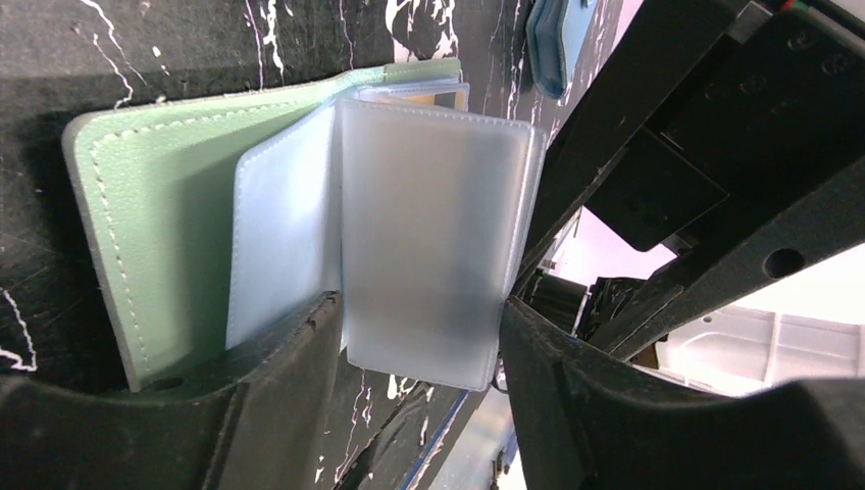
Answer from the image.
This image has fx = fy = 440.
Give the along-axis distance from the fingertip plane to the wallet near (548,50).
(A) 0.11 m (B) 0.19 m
(B) 0.19 m
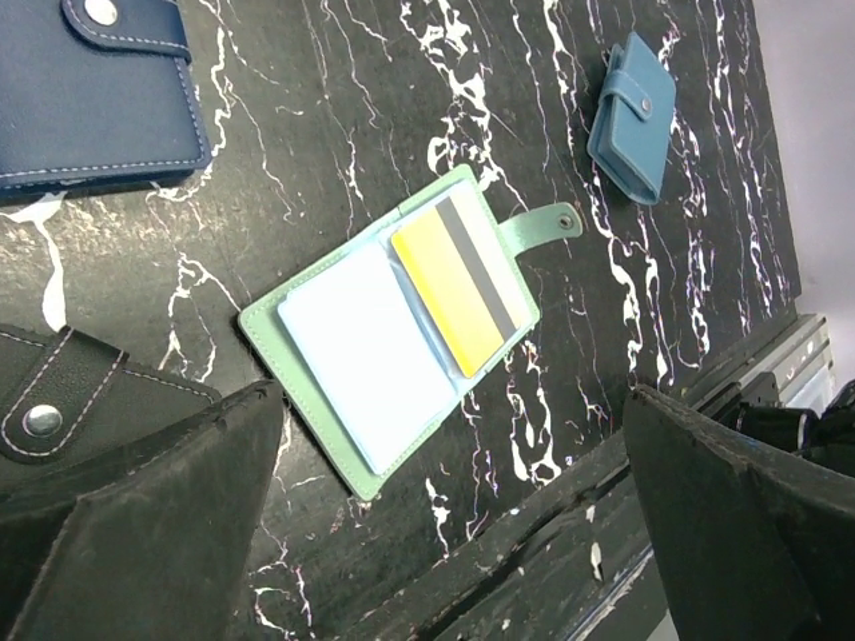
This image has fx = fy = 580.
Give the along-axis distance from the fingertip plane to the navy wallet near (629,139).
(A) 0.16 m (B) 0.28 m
(B) 0.28 m
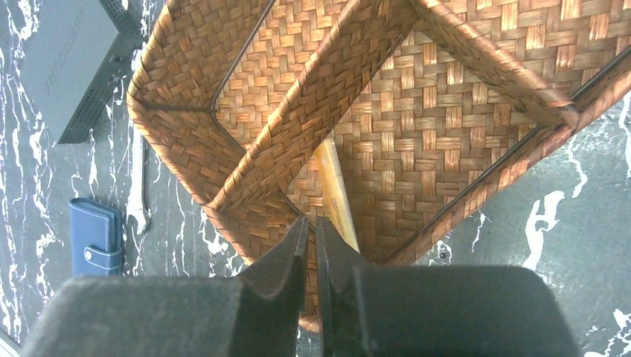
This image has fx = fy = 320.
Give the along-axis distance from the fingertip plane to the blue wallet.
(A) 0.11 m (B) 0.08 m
(A) 0.11 m
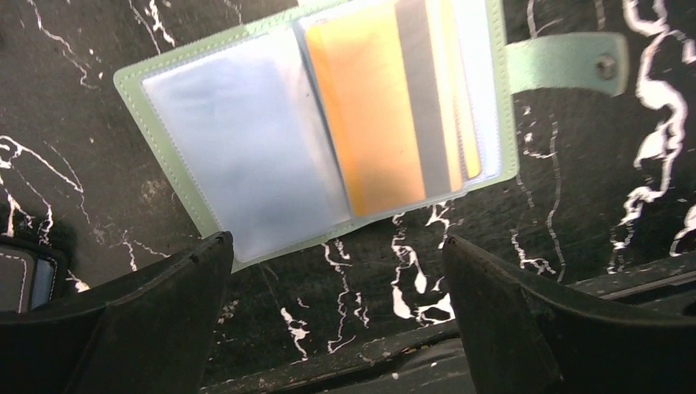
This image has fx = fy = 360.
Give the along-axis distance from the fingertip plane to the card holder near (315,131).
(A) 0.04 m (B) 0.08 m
(A) 0.04 m
